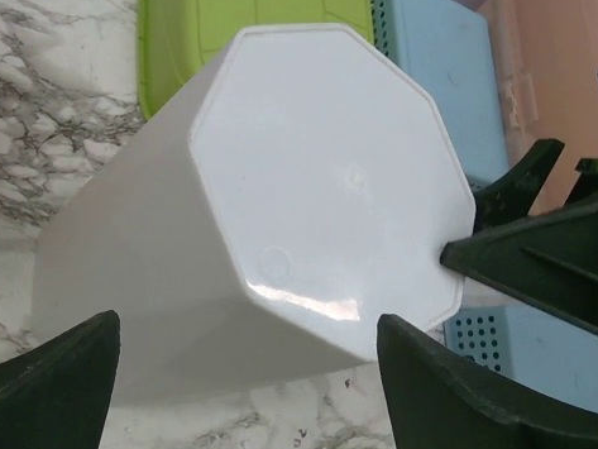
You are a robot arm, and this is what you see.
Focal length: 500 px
### Identify whichever of the point at (79, 76) and the point at (422, 22) lies farther from the camera.
The more distant is the point at (422, 22).

### Report the depth value at the point at (416, 395). (Unit: centimetres)
Its depth is about 10.9 cm.

### Can you estimate how far the point at (458, 227) is from the tub at (329, 192)? (Unit: centimetres)
Somewhere around 8.2 cm.

### Give an estimate of the distance between the point at (434, 251) and the point at (154, 186). (Unit: centimetres)
The distance is about 13.5 cm.

### Identify the one closer to the camera: the point at (458, 227) or the point at (154, 186).
It looks like the point at (154, 186) is nearer.

### distance camera the point at (434, 251)
(Unit: centimetres)
Maybe 24.4 cm.

